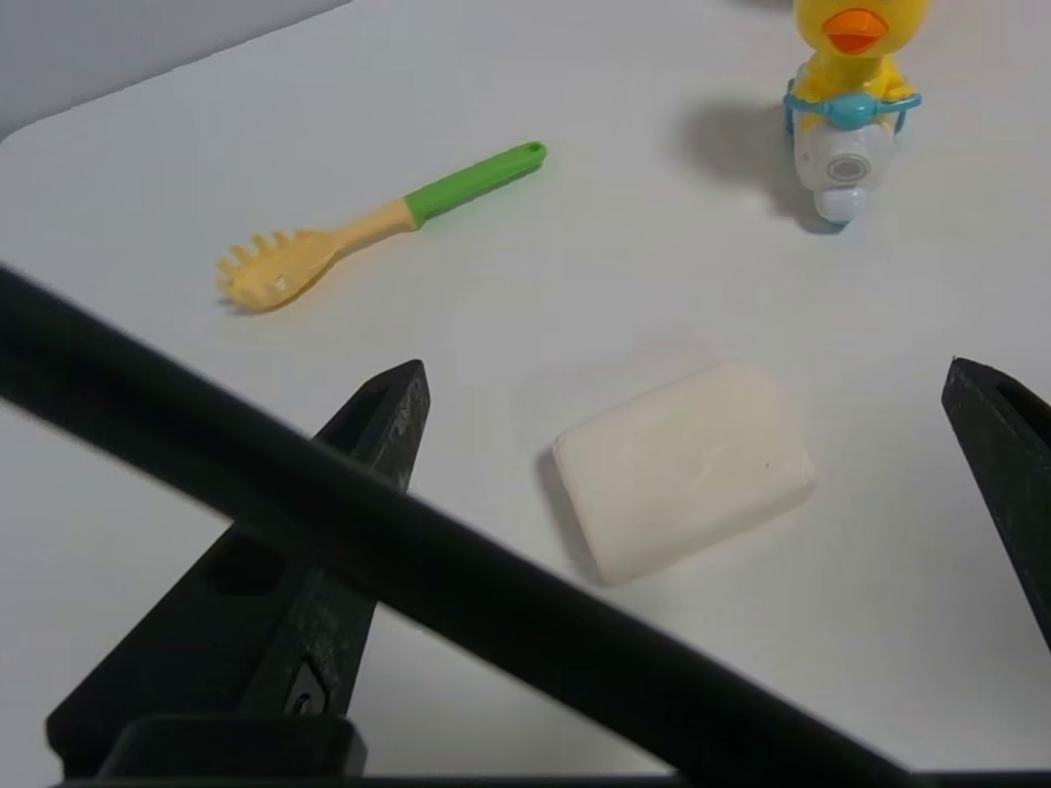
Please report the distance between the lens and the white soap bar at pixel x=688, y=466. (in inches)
9.9 in from the camera.

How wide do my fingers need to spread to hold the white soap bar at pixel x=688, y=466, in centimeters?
Somewhere near 6.0 cm.

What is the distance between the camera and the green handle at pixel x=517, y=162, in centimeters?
The green handle at pixel x=517, y=162 sits about 35.8 cm away.

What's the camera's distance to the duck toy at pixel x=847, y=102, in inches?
11.2 in or so.

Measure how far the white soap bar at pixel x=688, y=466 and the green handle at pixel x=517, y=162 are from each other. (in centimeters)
approx 19.5 cm

